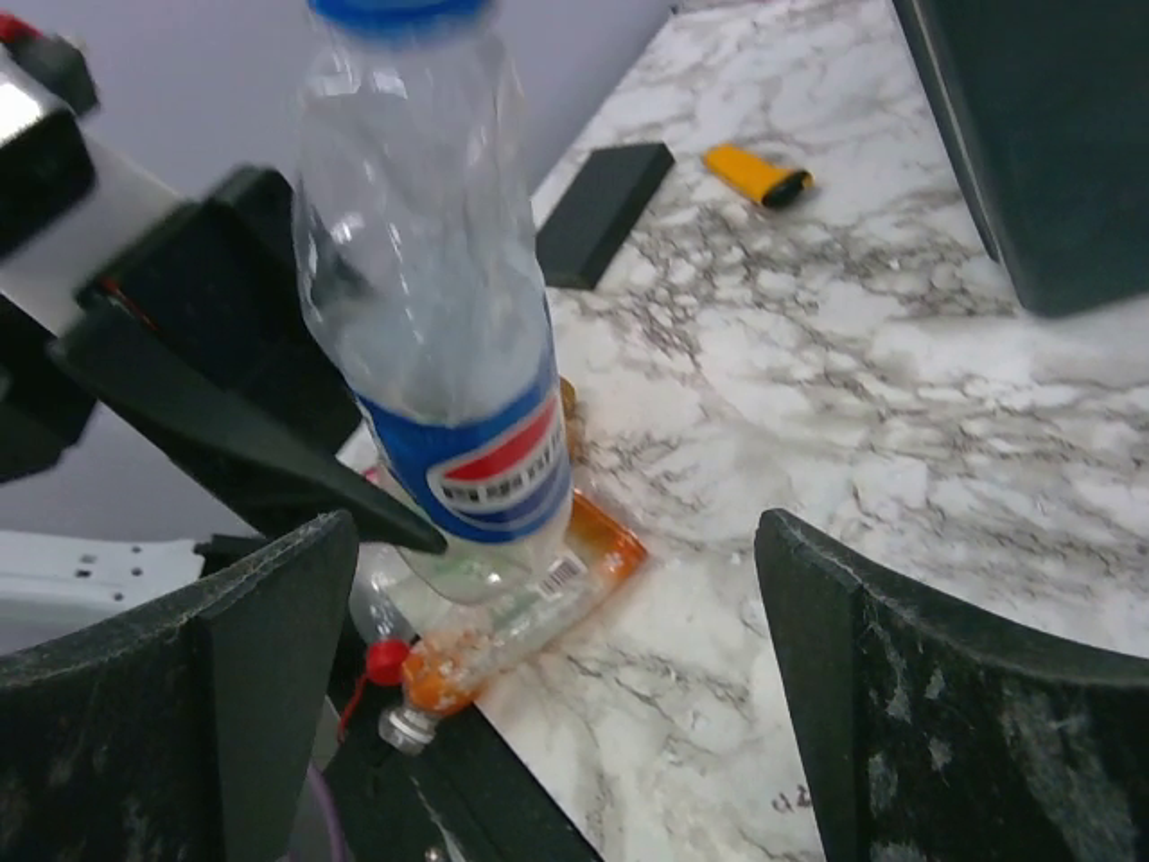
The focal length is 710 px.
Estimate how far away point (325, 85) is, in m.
0.12
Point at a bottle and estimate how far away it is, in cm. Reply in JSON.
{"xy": [421, 279], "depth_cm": 13.7}
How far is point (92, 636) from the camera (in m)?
0.09
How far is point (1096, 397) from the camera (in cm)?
34.8
